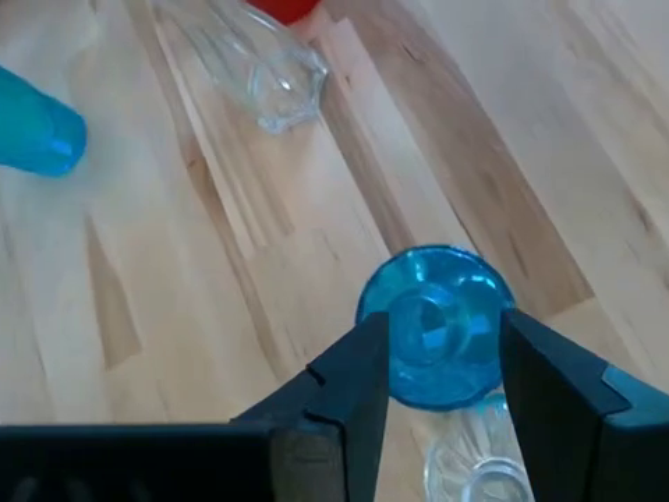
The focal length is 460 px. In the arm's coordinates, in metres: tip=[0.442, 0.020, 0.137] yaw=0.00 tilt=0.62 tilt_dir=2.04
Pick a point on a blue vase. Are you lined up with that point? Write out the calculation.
Blue vase: pixel (435, 335)
Going straight down, the gripper lands at: (478, 332)
Gap right in the picture: about -0.015 m
Gap up in the picture: about -0.001 m
Picture right, in the arm's axes = (cos(yaw), sin(yaw)) = (cos(0.00), sin(0.00)) = (1.000, 0.000)
Picture up, in the arm's axes = (-sin(yaw), cos(yaw)) = (0.000, 1.000)
Move = gap right * picture right + gap up * picture up = -0.015 * (1.000, 0.000) + (-0.001) * (0.000, 1.000) = (-0.015, -0.001) m
Target = tip + move = (0.442, 0.020) + (-0.015, -0.001) = (0.427, 0.019) m
Length of the move = sqrt((-0.015)^2 + (-0.001)^2) = 0.015 m
Lined up (within 0.02 m)? 0.015 < 0.02, so yes
